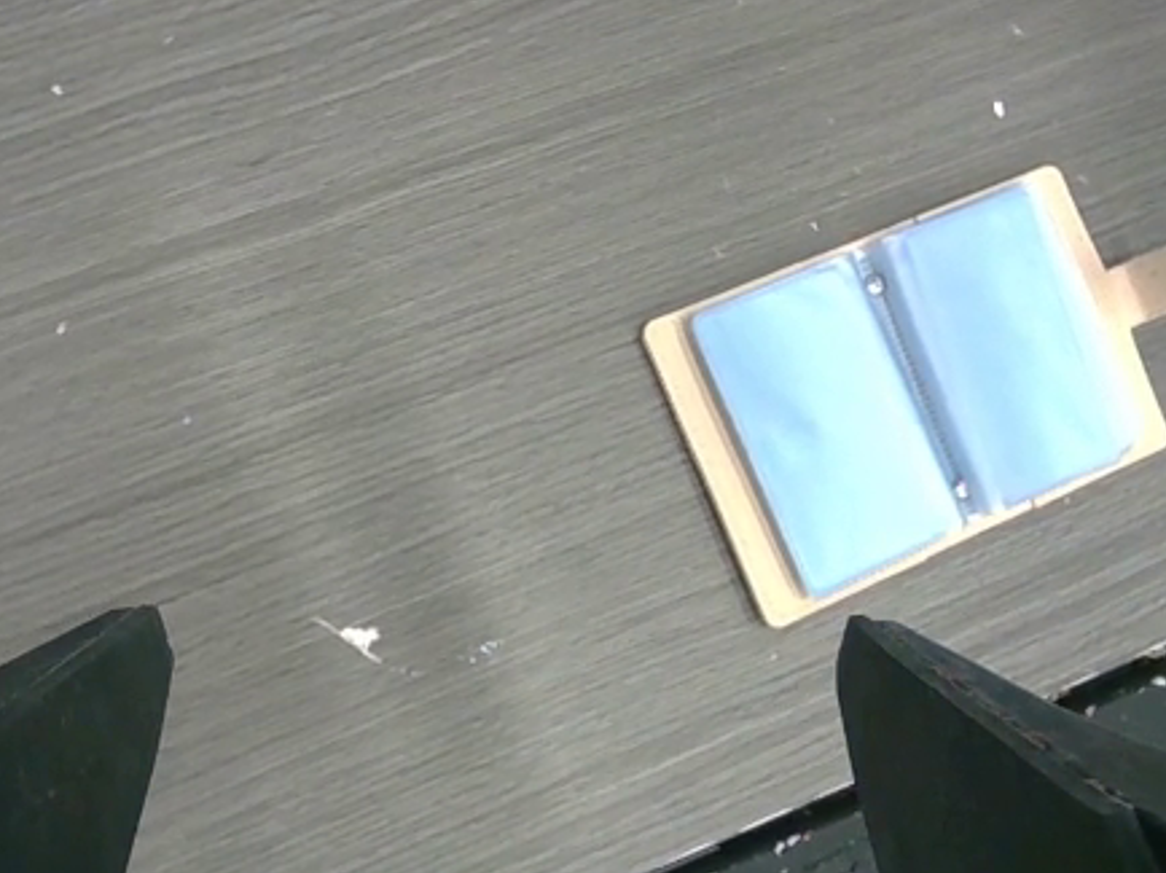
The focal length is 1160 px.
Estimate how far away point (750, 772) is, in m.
0.364
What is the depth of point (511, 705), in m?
0.355
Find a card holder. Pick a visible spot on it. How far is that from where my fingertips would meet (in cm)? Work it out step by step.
Where the fingertips would meet: pixel (495, 634), depth ≈ 14.9 cm
Card holder: pixel (904, 388), depth ≈ 37.2 cm
Forward = object depth − fingertip depth = 37.2 − 14.9 = 22.3 cm
Right of the fingertips ≈ 12.6 cm
Down from the fingertips ≈ -5.1 cm
Straight-line distance = √(forward² + right² + down²) = √(22.3² + 12.6² + (-5.1)²) = 26.1 cm
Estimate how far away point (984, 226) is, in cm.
38.2
